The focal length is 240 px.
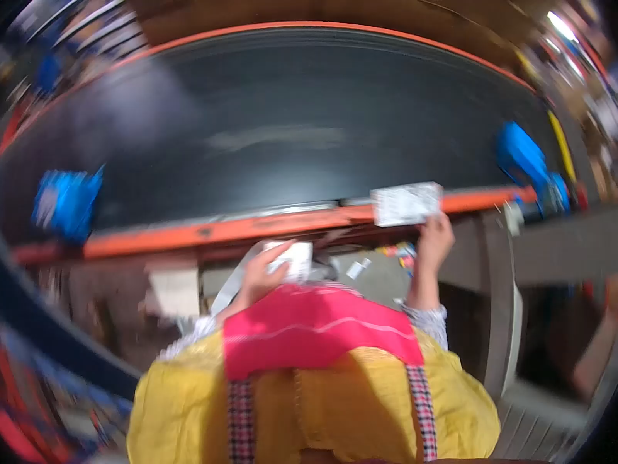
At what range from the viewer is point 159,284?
1157 millimetres

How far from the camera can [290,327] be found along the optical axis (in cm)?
26.0

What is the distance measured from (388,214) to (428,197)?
0.087m

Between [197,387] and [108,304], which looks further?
[108,304]

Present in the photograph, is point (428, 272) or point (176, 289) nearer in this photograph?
point (428, 272)

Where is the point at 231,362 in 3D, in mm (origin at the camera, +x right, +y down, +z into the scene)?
(-79, 138, 214)

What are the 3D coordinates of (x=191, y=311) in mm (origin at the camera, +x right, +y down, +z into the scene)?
(-659, 457, 1170)

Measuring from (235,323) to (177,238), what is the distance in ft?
1.270

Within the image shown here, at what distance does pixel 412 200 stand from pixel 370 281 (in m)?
1.014

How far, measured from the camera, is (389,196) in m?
0.427

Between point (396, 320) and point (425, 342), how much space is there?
53mm

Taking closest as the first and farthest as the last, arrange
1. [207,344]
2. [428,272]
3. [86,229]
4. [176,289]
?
[207,344]
[428,272]
[86,229]
[176,289]

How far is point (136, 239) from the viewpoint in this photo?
1.750ft

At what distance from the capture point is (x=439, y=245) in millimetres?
388

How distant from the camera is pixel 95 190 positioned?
0.512 metres

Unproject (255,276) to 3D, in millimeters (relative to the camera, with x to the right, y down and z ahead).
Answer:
(-84, 71, 361)

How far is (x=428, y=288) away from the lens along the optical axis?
15.28 inches

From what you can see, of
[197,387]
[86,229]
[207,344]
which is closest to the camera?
[197,387]

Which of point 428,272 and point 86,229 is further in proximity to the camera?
point 86,229

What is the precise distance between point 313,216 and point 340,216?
6.8 centimetres

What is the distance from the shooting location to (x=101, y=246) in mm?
521

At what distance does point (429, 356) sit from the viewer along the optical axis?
23.2 cm

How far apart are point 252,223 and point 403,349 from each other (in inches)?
18.09
